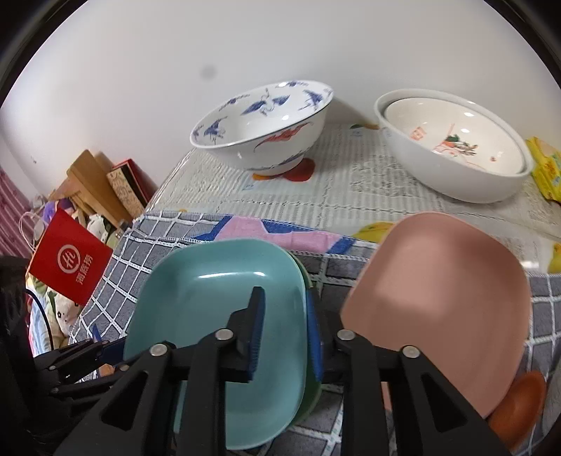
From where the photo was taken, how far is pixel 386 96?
0.204 m

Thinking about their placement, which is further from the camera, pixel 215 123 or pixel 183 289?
pixel 215 123

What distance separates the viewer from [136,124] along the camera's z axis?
39.3 centimetres

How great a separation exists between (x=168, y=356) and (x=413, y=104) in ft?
1.127

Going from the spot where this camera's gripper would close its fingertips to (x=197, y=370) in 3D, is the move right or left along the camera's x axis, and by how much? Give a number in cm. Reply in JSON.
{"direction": "left", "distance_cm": 2.9}

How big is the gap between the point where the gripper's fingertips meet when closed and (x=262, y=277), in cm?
3.7

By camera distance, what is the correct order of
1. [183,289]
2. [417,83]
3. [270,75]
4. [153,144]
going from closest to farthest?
[183,289] → [417,83] → [270,75] → [153,144]

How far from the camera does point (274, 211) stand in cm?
22.8

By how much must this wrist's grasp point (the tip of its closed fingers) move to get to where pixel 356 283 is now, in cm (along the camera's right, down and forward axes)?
(4.4, -0.9, -0.1)

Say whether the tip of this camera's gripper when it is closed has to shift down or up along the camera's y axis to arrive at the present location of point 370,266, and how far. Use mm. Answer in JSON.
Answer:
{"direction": "up", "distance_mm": 18}

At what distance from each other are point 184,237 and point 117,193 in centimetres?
60.6

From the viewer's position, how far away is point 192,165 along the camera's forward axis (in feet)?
1.140

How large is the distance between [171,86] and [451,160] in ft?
1.516

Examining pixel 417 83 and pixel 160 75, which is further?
pixel 160 75

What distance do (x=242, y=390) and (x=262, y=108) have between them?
1.149 feet

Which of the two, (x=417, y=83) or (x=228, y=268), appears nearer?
(x=228, y=268)

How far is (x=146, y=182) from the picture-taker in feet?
1.878

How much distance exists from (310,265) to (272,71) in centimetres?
29.6

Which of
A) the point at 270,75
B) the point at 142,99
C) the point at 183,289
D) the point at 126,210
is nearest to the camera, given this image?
the point at 183,289

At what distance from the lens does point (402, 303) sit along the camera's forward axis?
0.439 feet

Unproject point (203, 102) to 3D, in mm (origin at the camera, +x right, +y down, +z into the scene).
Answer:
(-153, -258, 328)

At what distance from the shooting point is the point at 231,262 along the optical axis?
169 mm

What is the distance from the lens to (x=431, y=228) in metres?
0.140

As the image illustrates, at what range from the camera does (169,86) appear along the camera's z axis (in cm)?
30.4

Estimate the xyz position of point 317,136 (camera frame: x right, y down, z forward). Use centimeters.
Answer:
(3.6, -11.5, 22.2)

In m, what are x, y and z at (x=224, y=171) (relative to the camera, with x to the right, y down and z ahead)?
(-0.089, -0.099, 0.300)

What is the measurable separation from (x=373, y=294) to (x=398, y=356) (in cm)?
7.3
